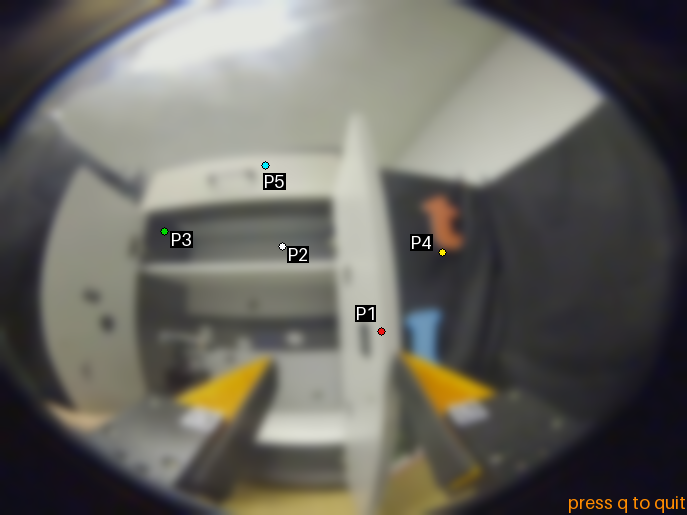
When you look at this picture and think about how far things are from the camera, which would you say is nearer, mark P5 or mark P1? Mark P1
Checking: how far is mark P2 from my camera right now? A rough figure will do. 700 mm
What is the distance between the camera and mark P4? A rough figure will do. 903 mm
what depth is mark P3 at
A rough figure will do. 481 mm
